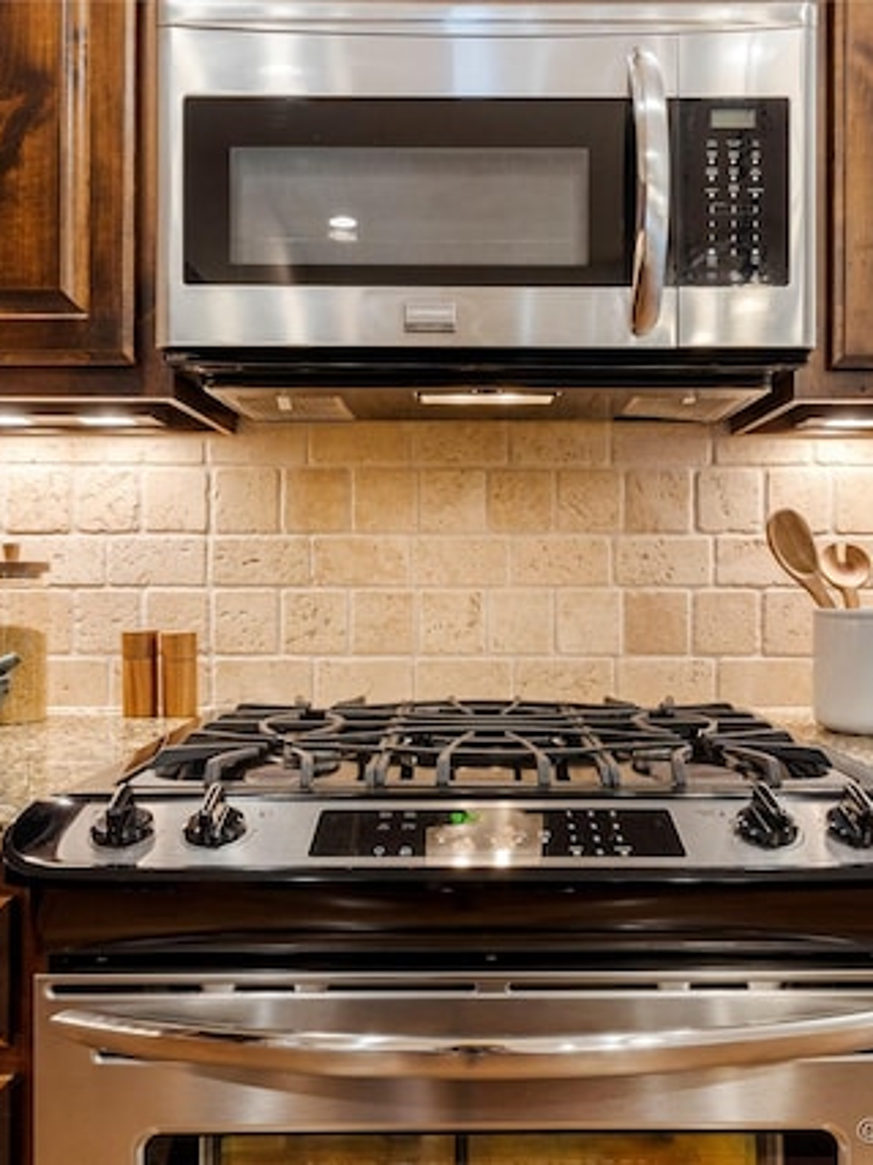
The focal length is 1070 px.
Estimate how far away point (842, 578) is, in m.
1.512
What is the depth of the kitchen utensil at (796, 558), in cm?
153.8
